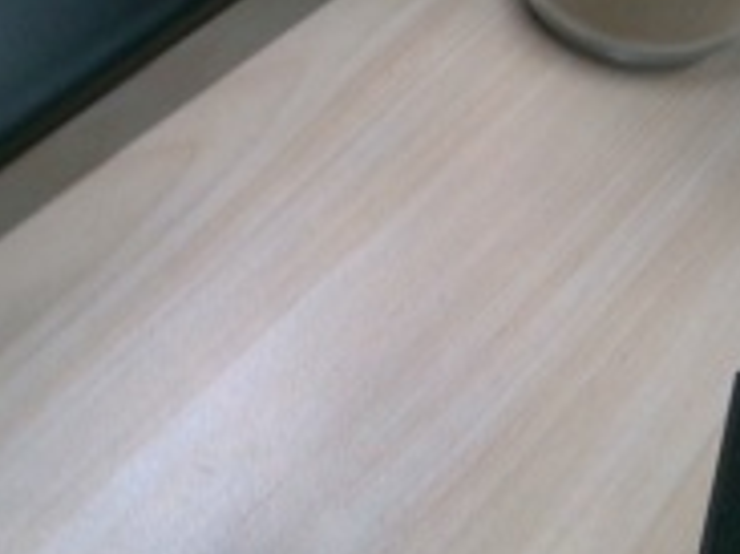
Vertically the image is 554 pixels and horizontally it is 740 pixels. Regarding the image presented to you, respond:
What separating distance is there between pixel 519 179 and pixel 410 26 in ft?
0.191

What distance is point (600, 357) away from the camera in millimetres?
184

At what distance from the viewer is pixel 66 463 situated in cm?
15.1

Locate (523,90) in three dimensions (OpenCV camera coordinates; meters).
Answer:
(0.036, -0.045, 0.232)

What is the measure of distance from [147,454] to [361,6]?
14.2 cm

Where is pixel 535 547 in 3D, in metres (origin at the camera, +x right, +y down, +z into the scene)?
(0.028, 0.048, 0.158)

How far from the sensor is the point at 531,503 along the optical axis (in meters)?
0.162

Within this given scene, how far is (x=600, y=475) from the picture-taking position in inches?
6.62

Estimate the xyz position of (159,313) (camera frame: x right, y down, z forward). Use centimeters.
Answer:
(-4.3, 0.7, 17.4)

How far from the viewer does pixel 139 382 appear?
6.45 inches

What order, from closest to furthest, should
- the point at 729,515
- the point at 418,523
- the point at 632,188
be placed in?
the point at 729,515 < the point at 418,523 < the point at 632,188

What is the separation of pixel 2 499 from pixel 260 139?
0.338ft

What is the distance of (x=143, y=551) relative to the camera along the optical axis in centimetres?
14.4

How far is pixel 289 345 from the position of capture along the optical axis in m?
0.174

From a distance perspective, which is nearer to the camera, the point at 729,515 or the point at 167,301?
the point at 729,515

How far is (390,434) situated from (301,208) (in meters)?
0.058

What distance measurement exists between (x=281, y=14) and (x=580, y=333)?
4.51 inches

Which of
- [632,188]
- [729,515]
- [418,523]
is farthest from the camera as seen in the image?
[632,188]

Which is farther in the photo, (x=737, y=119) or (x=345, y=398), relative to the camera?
(x=737, y=119)

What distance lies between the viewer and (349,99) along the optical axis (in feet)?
0.728

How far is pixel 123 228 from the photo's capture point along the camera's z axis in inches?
7.33

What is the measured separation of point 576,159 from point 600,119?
0.016 m

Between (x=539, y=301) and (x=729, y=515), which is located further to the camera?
(x=539, y=301)
